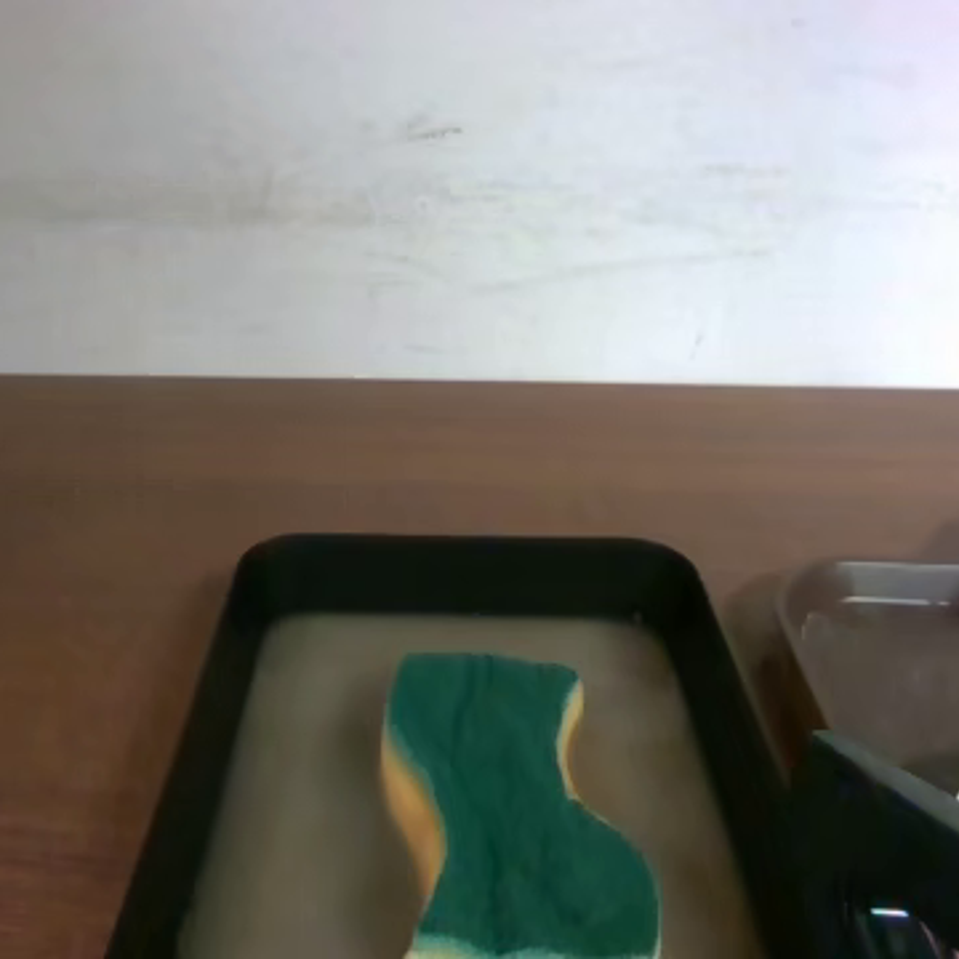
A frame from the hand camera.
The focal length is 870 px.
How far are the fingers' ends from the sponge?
17.0cm.
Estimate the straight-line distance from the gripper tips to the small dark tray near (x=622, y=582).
29.8cm.
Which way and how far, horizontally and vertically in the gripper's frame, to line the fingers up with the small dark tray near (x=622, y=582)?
Right by 10.9cm and down by 13.0cm.
